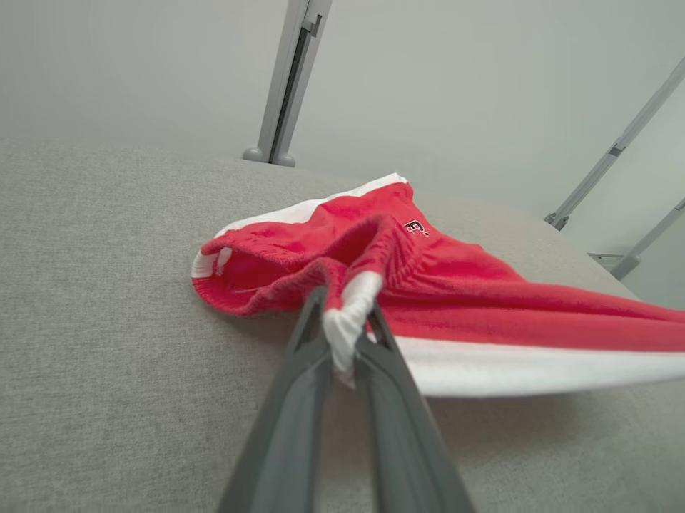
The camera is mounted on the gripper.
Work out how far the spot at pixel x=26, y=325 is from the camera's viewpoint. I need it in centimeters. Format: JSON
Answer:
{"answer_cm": 18.3}
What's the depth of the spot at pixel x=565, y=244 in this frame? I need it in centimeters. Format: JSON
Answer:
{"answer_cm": 58.8}
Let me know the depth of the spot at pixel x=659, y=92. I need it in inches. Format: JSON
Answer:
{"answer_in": 38.0}
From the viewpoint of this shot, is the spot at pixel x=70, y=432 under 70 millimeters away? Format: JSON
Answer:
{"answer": false}
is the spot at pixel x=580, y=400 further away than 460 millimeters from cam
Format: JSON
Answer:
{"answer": false}
